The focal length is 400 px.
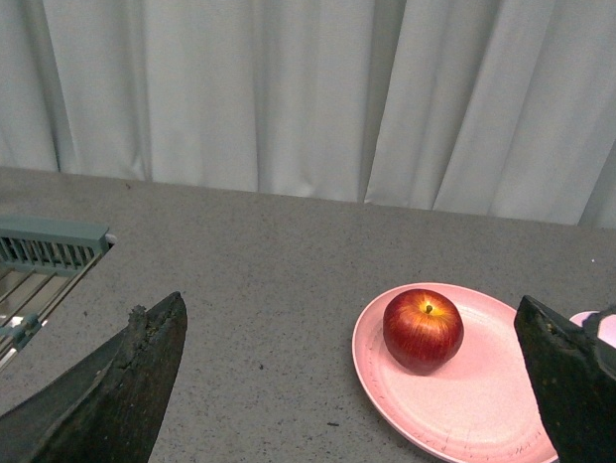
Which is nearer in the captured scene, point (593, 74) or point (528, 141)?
point (593, 74)

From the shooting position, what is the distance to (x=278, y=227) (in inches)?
25.96

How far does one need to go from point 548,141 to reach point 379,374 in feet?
1.595

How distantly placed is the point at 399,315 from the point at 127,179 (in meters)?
0.621

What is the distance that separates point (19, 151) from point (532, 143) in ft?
3.103

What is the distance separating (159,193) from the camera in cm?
73.8

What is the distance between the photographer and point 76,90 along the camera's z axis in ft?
2.257

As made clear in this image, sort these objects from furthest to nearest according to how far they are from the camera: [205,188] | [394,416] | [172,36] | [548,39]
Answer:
[205,188] → [172,36] → [548,39] → [394,416]

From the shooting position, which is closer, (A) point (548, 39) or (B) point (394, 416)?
(B) point (394, 416)

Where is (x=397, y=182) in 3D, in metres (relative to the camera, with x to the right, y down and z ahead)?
(0.158, -0.087, 0.701)

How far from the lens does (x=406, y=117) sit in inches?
24.92

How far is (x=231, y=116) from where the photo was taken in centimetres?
67.9

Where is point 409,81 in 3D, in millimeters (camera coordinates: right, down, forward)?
(154, -227, 601)

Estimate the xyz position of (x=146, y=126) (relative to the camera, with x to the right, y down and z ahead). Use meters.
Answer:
(-0.295, -0.191, 0.723)

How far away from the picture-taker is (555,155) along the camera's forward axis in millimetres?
643

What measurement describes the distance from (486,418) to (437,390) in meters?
0.049

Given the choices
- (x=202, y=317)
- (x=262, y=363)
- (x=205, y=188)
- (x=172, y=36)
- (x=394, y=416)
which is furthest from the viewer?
(x=205, y=188)

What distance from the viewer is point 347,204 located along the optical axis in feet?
2.431

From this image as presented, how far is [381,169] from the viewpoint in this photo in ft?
2.256

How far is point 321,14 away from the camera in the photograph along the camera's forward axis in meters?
0.577

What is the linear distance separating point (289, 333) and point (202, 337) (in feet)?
0.323

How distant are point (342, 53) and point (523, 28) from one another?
251 millimetres

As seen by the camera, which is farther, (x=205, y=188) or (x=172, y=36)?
(x=205, y=188)
